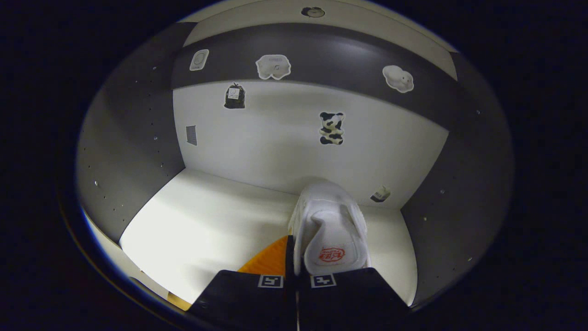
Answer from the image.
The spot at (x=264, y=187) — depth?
26.8 centimetres
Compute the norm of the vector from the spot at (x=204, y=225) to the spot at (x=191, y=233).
2.9 centimetres
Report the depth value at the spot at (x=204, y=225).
17.8 centimetres
